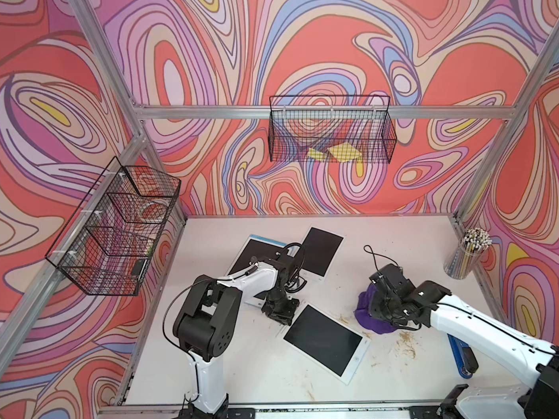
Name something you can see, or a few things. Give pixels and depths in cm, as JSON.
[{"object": "blue white drawing tablet", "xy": [264, 248], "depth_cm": 112.7}, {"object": "white drawing tablet", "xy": [319, 247], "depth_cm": 113.4}, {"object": "cup of coloured pencils", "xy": [461, 260], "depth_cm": 97.0}, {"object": "yellow cloth in basket", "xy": [344, 152], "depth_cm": 92.6}]
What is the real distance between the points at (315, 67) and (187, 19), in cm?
35.2
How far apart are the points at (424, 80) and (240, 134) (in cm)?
60.3
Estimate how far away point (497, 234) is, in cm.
102.5
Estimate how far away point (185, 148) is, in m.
1.022
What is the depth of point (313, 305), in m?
0.966
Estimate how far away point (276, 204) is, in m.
1.228
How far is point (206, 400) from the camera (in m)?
0.611
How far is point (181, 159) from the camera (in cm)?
106.1
